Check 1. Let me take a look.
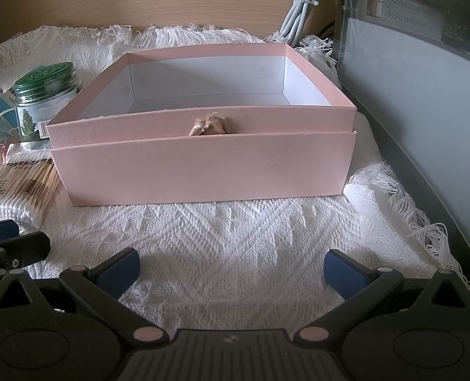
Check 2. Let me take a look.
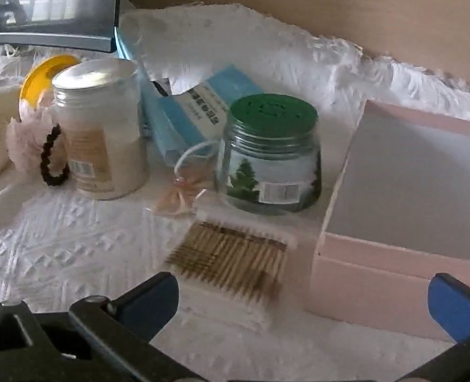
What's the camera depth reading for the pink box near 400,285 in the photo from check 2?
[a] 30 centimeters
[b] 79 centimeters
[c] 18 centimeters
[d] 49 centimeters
c
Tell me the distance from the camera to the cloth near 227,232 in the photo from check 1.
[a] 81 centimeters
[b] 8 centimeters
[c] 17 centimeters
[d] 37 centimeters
c
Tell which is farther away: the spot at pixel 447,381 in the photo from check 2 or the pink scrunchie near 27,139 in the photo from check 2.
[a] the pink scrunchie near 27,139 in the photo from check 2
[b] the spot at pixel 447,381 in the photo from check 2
a
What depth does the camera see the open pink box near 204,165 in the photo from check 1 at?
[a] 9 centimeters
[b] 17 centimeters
b
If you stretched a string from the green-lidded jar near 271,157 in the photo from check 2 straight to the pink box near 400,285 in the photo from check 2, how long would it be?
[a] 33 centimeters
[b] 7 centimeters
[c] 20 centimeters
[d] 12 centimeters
d
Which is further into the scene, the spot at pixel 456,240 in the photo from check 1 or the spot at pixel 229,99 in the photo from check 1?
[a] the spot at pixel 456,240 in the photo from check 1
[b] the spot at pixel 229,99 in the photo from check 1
b
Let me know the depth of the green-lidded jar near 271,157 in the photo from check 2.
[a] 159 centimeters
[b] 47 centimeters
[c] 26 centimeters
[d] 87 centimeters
c
